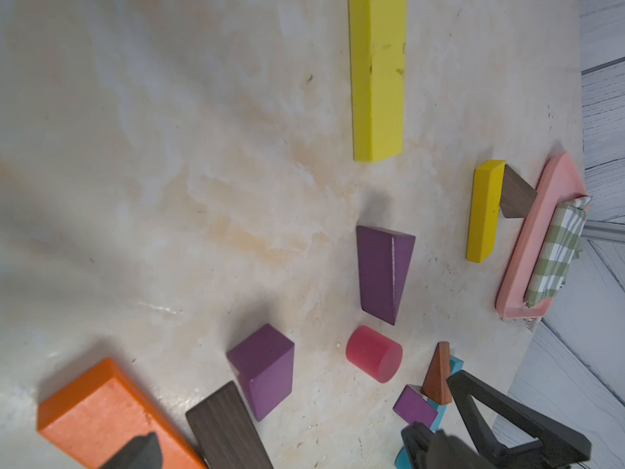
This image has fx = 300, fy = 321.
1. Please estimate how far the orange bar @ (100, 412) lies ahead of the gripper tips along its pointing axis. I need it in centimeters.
2.0 centimeters
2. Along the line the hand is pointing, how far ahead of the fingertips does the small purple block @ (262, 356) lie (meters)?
0.059 meters
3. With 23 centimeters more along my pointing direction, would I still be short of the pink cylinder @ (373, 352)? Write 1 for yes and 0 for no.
0
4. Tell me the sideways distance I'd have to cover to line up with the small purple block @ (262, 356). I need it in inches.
0.5 inches to the left
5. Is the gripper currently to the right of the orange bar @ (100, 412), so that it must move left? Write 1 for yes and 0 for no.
1
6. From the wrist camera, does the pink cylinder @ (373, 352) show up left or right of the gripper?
Right
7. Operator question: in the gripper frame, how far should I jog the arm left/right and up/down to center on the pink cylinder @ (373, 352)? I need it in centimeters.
6.1 centimeters to the right, 5.4 centimeters down
